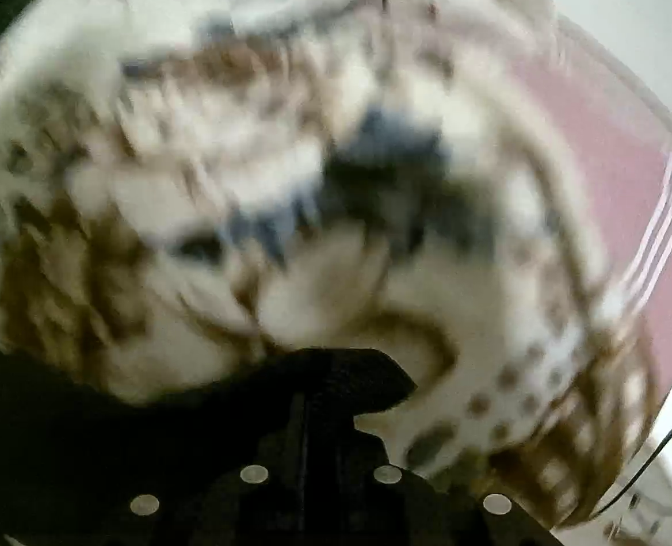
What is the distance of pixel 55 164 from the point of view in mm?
93

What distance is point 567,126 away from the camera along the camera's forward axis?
3.54 inches

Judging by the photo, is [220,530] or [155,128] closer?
[220,530]

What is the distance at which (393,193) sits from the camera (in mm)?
88

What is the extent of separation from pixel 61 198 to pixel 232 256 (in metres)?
0.071

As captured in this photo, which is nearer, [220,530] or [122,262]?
[220,530]

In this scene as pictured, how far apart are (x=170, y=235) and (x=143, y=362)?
37mm

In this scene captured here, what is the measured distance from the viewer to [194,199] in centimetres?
8.8

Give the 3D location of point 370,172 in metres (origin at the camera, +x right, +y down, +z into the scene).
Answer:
(0.009, -0.026, 0.088)

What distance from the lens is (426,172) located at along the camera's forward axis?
8.8 cm

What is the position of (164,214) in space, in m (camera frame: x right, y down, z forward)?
(-0.047, -0.017, 0.089)

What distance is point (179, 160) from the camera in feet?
0.298

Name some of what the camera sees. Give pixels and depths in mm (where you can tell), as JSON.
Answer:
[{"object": "bedspread", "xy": [219, 198], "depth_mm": 88}, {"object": "pink sheet", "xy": [627, 169]}]

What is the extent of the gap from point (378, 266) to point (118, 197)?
7.8 centimetres

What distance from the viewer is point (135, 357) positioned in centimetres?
8.8

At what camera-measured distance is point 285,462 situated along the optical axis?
7.4 cm

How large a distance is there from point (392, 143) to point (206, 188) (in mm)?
50

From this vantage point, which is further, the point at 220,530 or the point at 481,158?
the point at 481,158
